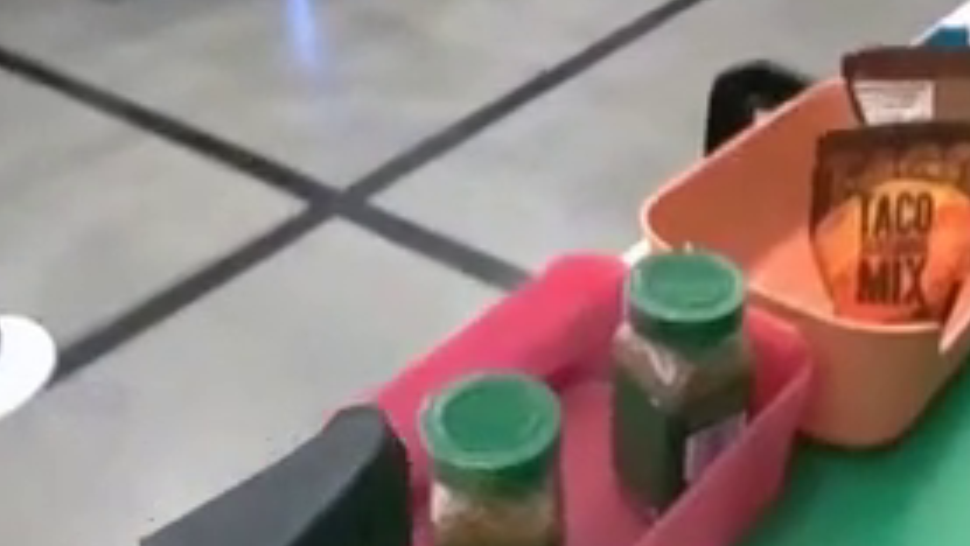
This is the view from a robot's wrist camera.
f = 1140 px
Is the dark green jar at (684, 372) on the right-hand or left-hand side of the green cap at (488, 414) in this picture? Right
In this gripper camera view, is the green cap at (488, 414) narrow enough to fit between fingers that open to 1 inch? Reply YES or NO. NO
